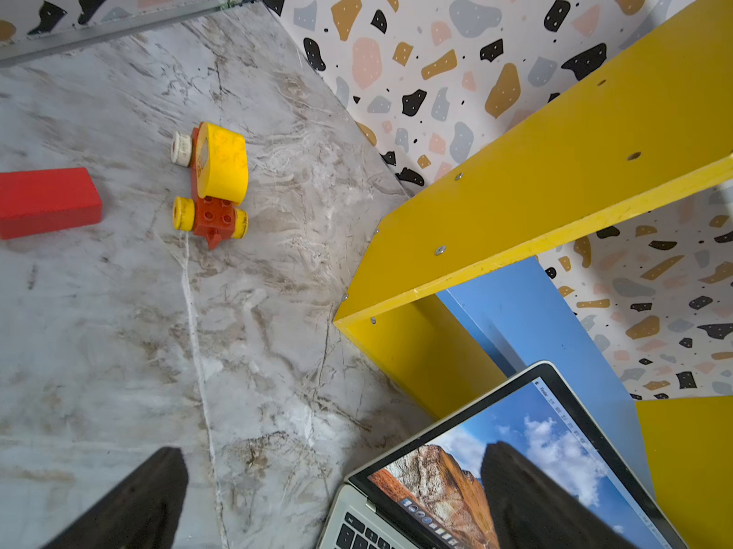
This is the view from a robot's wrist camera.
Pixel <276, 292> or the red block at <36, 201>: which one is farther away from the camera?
pixel <276, 292>

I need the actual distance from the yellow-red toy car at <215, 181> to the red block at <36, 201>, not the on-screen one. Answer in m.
0.111

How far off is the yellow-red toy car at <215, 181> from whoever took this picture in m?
0.239

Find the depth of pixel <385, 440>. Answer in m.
0.351

